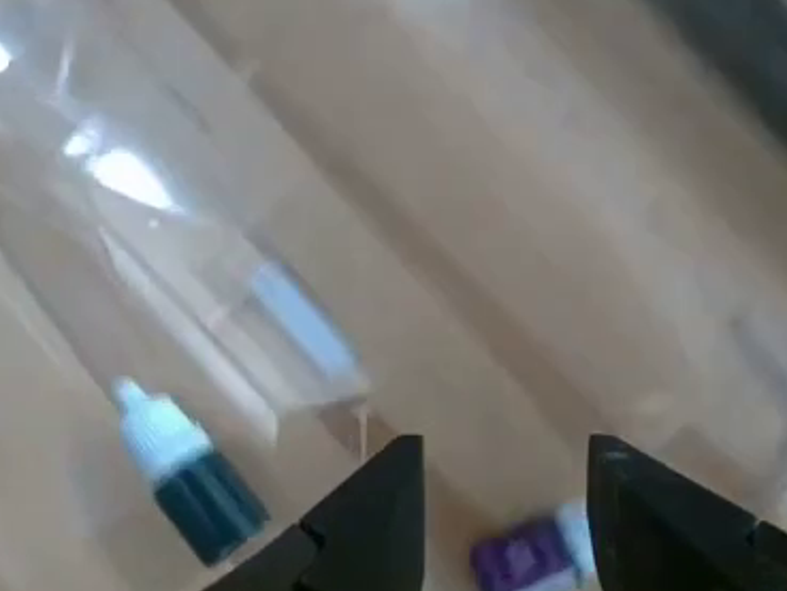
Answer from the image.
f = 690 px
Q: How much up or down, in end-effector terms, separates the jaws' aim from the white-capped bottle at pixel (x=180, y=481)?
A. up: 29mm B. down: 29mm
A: B.
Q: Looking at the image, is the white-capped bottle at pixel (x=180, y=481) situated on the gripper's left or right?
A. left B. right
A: A.
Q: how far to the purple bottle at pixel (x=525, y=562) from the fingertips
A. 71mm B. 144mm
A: A.
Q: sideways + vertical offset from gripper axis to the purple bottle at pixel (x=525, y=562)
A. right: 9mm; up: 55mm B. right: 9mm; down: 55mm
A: B.
